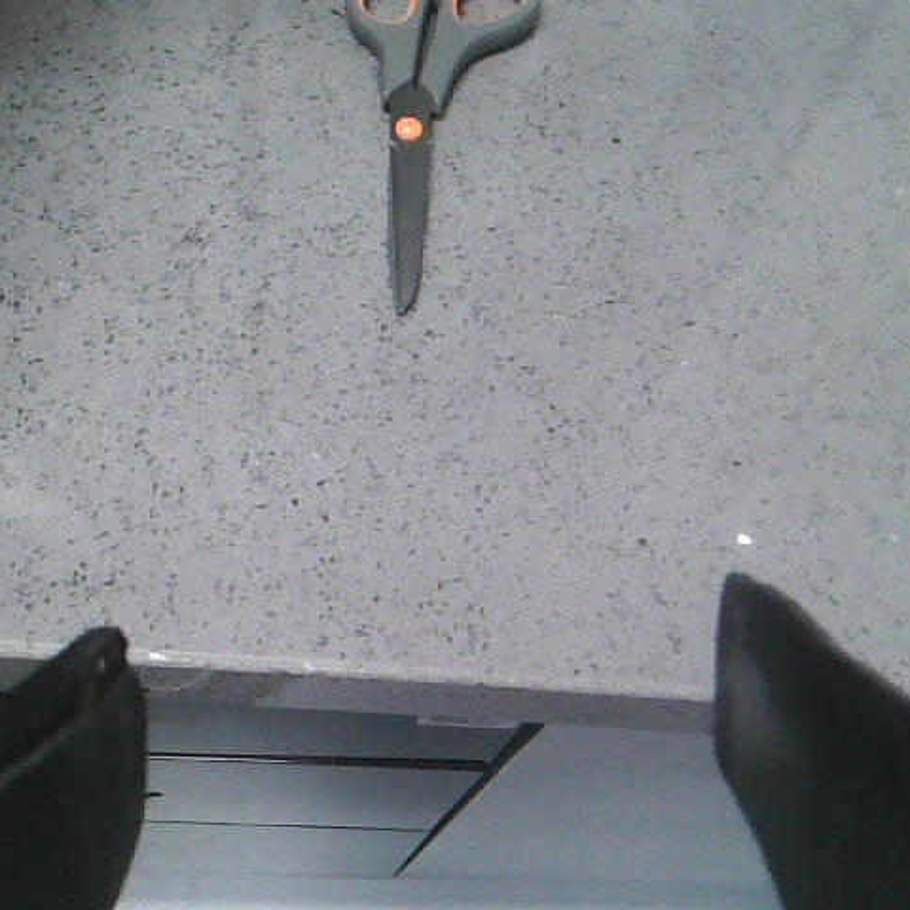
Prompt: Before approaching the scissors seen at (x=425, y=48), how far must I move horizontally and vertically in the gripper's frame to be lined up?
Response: Left by 0.2 centimeters / up by 8.3 centimeters

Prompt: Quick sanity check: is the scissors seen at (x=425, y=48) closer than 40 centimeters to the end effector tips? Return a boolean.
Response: True

